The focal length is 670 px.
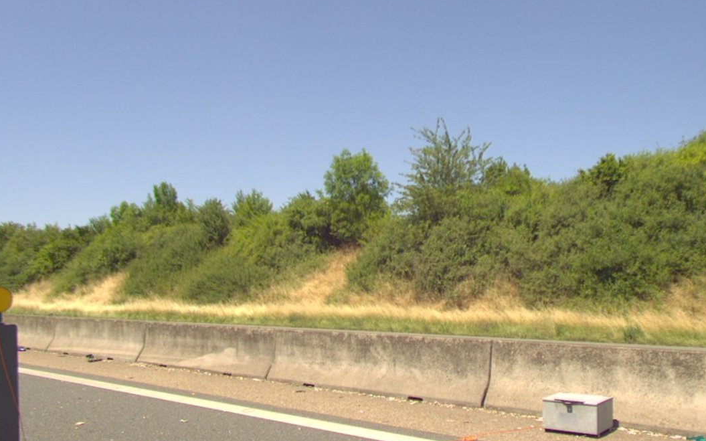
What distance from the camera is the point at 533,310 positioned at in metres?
30.0

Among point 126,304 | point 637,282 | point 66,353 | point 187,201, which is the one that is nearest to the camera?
point 66,353

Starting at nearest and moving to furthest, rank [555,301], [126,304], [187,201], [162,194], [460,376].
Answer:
[460,376], [555,301], [126,304], [187,201], [162,194]

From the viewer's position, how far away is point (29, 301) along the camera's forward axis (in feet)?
220

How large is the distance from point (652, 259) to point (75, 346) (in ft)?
73.5

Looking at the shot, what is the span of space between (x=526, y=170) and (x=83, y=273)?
141 feet

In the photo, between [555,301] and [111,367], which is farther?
[555,301]

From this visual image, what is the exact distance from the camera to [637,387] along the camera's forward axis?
6.66 m

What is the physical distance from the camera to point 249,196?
63892 millimetres

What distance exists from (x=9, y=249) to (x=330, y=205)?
4893 cm

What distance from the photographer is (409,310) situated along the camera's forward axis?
1367 inches

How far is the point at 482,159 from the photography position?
40679 millimetres

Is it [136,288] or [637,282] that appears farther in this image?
[136,288]

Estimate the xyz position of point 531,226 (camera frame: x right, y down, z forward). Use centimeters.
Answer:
(897, 29, 3312)

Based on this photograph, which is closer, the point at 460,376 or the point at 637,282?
the point at 460,376

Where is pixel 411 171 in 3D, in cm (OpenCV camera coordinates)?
(353, -279, 3965)

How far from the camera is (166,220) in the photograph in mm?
74957

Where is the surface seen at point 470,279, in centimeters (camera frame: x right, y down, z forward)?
(600, 292, 3374)

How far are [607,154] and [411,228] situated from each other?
1105 cm

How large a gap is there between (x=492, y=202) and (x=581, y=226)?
24.5ft

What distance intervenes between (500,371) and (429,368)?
1063mm

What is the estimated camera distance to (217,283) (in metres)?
46.3

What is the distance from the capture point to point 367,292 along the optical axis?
38673 mm
